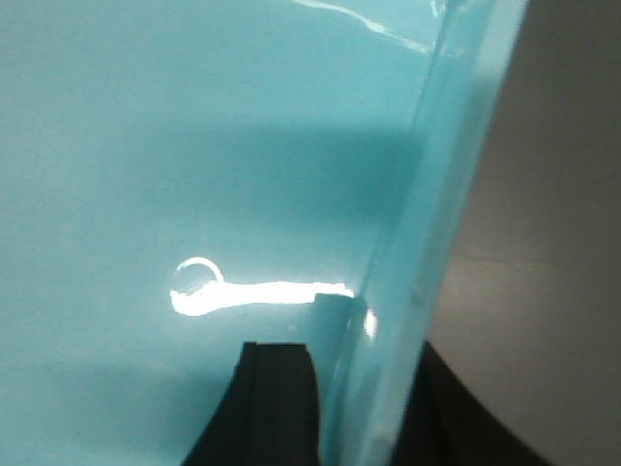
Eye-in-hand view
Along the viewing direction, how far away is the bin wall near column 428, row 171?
16.2 centimeters
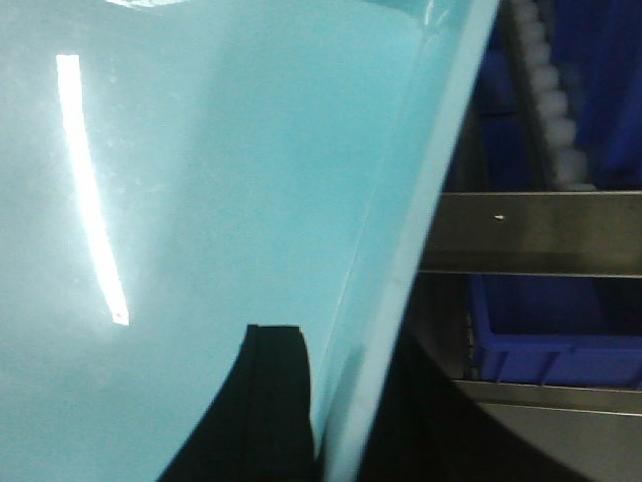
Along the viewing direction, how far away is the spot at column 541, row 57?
45.7 centimeters
